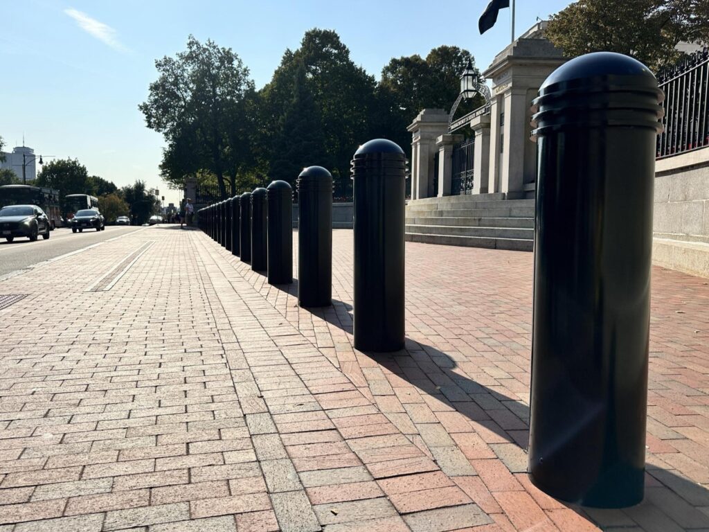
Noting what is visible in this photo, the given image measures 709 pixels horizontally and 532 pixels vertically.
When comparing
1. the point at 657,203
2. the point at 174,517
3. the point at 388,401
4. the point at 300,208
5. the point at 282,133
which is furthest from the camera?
the point at 282,133

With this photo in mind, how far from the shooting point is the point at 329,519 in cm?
224

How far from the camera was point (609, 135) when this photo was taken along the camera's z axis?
2152 mm

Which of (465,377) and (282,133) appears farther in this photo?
(282,133)

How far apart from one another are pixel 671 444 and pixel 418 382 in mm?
1521

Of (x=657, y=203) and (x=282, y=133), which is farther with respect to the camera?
(x=282, y=133)

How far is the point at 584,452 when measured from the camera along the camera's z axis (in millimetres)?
2285

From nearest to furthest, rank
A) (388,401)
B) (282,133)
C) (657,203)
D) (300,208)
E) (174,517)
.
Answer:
(174,517)
(388,401)
(300,208)
(657,203)
(282,133)

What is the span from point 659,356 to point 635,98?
307cm

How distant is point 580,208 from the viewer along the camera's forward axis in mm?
2199

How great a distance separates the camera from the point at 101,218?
44.0 metres

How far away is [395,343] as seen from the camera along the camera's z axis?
4.74 metres

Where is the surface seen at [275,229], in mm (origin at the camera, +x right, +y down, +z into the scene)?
(-1147, -526, 8594)

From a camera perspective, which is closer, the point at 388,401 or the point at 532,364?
the point at 532,364

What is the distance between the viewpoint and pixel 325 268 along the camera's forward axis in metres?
6.81

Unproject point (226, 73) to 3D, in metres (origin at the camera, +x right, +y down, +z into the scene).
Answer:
(-12.99, -19.61, 60.41)

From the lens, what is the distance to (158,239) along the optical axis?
26.3 meters

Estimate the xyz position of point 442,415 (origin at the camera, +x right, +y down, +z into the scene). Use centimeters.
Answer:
(49, 83, 332)

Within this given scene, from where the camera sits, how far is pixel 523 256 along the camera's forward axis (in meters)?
12.5

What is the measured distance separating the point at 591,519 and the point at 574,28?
26619mm

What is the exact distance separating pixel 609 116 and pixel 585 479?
1.37 metres

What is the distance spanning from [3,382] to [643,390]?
3917 millimetres

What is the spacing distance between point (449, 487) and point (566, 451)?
19.6 inches
